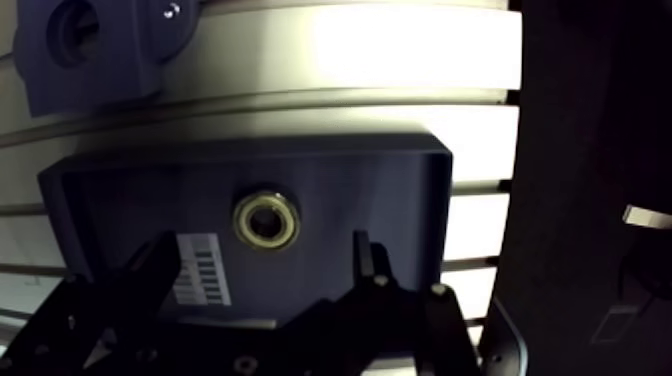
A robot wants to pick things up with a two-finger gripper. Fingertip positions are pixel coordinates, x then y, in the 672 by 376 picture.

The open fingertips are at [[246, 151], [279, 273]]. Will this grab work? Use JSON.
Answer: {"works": false, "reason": "blocked"}

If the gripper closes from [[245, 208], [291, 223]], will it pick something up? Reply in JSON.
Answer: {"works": false, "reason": "too_narrow"}

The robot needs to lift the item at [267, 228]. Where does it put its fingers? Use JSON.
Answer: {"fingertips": [[217, 200], [319, 231]]}

